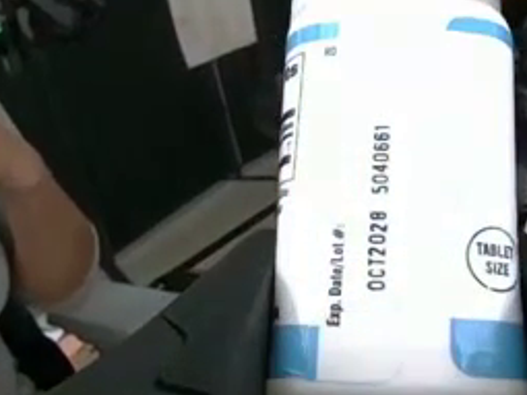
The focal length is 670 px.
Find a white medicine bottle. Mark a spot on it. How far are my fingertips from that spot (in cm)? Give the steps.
Where the fingertips would meet: pixel (404, 265), depth ≈ 10.9 cm
White medicine bottle: pixel (397, 329), depth ≈ 8.6 cm
Forward = object depth − fingertip depth = 8.6 − 10.9 = -2.3 cm
Right of the fingertips ≈ -0.3 cm
Down from the fingertips ≈ 0.4 cm
Total distance = √(forward² + right² + down²) = √((-2.3)² + (-0.3)² + 0.4²) = 2.4 cm
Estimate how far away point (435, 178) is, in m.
0.093
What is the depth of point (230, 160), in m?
3.304
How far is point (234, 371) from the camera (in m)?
0.066
